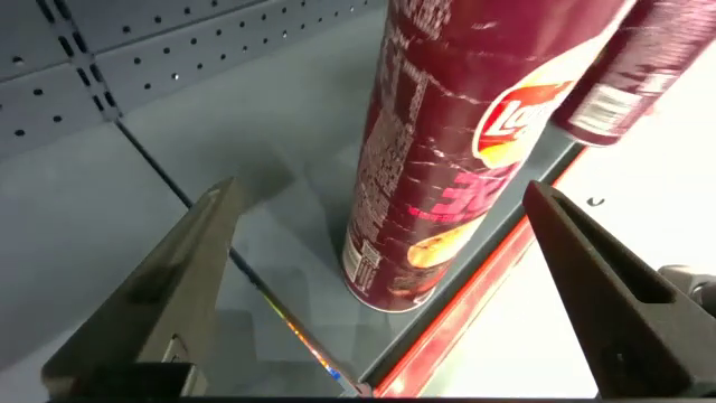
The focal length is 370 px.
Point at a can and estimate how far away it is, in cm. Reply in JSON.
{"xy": [486, 59], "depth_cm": 9.4}
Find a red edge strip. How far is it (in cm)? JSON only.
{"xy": [398, 385], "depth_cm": 22.3}
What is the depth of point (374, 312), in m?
0.24
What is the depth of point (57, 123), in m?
0.30
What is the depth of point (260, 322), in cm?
22.1
